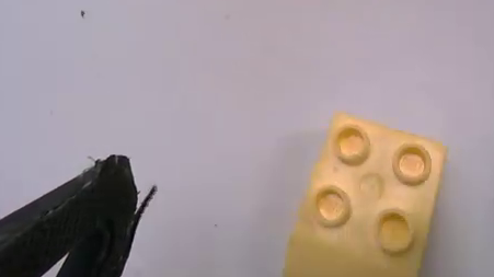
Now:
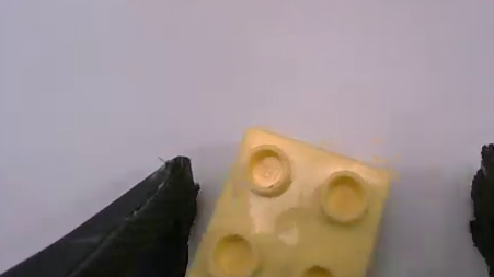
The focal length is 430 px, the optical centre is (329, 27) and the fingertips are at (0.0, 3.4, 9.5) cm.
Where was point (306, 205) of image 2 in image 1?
[382, 168]
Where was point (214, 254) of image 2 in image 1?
[314, 204]
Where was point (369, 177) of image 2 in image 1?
[430, 147]
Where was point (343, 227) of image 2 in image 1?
[411, 185]
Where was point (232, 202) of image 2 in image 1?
[325, 167]
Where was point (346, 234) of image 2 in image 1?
[414, 190]
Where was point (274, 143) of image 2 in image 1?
[355, 123]
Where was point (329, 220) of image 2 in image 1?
[400, 180]
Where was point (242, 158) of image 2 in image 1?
[331, 135]
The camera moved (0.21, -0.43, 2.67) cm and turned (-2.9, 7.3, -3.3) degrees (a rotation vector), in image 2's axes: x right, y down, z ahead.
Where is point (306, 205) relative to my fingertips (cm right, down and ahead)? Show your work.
In image 1: (382, 168)
Lens distortion: small
Corrected for the turn = (382, 168) rotated by (2.9, -7.3, 3.3) degrees = (319, 145)
Disparity in y = 145 - 205 = -60 px
Pixels from centre = 145 - 27 = 118 px
Depth = (focal length * move down - pixels from centre * move ahead) / disparity = (430 * (-0.43) - 118 * 2.67) / (-60) = (-184.9 - 315.06) / (-60) = -499.96 / (-60) = 8.3 cm
Right of the camera = (x - centre x) * depth / focal length = (306 - 329) * 8.3 / 430 = -0.4 cm
Down from the camera = (y - centre y) * depth / focal length = (205 - 27) * 8.3 / 430 = 3.4 cm
From the fingertips = (right, down, depth) - fingertips = (-0.4, 3.4, 8.3) - (0.0, 3.4, 9.5) = (-0.4, 0.0, -1.2) cm
Is that point where the fingertips would close? yes
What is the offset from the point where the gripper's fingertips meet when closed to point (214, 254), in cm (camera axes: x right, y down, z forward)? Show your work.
In image 1: (314, 204)
Lens distortion: small
Corrected for the turn = (314, 204) rotated by (2.9, -7.3, 3.3) degrees = (250, 179)
Disparity in y = 179 - 254 = -75 px
Pixels from centre = 179 - 27 = 152 px
Depth = (focal length * move down - pixels from centre * move ahead) / disparity = (430 * (-0.43) - 152 * 2.67) / (-75) = (-184.9 - 405.84) / (-75) = -590.74 / (-75) = 7.9 cm
Right of the camera = (x - centre x) * depth / focal length = (214 - 329) * 7.9 / 430 = -2.1 cm
Down from the camera = (y - centre y) * depth / focal length = (254 - 27) * 7.9 / 430 = 4.2 cm
From the fingertips = (right, down, depth) - fingertips = (-2.1, 4.2, 7.9) - (0.0, 3.4, 9.5) = (-2.1, 0.8, -1.6) cm
Is that point where the fingertips would close? maybe
